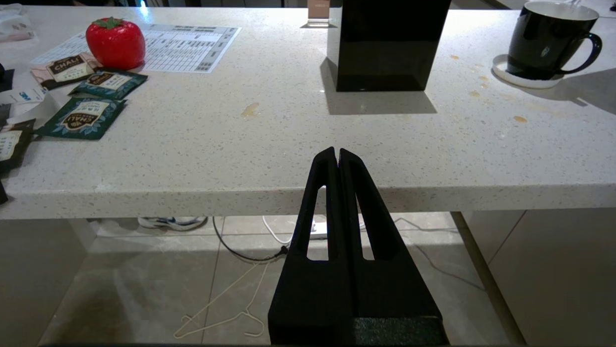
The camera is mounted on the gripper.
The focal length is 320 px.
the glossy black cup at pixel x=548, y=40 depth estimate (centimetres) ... 45.0
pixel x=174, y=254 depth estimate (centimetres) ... 125.2
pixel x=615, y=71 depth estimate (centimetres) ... 53.2
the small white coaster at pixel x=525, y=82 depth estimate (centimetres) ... 48.3
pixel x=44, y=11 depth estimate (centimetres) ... 70.2
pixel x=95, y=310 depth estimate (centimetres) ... 108.3
